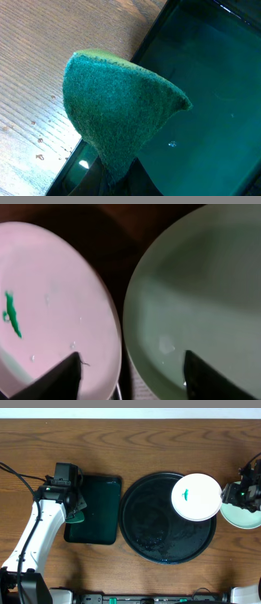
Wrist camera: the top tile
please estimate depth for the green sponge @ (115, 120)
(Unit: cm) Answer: 7.5 centimetres.
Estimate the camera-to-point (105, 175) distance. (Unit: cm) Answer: 7.3 centimetres.
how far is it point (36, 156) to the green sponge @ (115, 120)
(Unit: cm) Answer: 17.1 centimetres.
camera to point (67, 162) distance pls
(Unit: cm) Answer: 19.0 centimetres.
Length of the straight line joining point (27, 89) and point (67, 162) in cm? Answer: 9.2 centimetres.
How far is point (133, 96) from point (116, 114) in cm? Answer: 1.1 centimetres.
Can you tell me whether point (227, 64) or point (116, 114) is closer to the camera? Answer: Point (116, 114).
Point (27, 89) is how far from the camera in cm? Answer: 18.8 centimetres.
